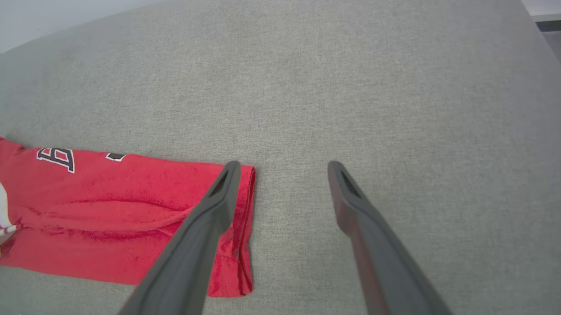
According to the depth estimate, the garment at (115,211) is 23 centimetres from the camera.
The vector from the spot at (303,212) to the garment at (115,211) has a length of 20 centimetres.
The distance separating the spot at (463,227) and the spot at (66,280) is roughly 41 centimetres.
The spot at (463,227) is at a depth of 18 centimetres.
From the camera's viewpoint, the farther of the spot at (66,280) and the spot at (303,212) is the spot at (66,280).
